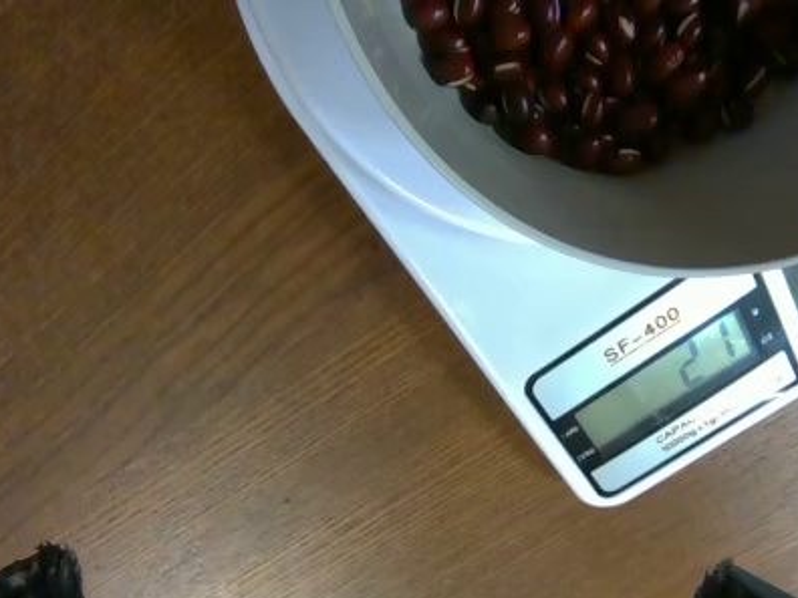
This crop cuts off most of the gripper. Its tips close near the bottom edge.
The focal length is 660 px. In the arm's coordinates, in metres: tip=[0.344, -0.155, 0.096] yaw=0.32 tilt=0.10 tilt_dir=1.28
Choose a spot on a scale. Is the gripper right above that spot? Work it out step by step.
Scale: at (637, 363)
Spot straight below the gripper: (376, 347)
Offset right in the picture: about 0.071 m
Offset up in the picture: about 0.002 m
Picture right, in the arm's axes = (cos(yaw), sin(yaw)) = (cos(0.32), sin(0.32)) = (0.949, 0.315)
Picture up, in the arm's axes = (-sin(yaw), cos(yaw)) = (-0.315, 0.949)
Move = offset right * picture right + offset up * picture up = 0.071 * (0.949, 0.315) + 0.002 * (-0.315, 0.949) = (0.067, 0.024) m
Goal = tip + move = (0.344, -0.155) + (0.067, 0.024) = (0.411, -0.131) m
Distance to move = sqrt(0.067^2 + 0.024^2) = 0.071 m
Lined up (within 0.02 m)? 0.071 >= 0.02, so no
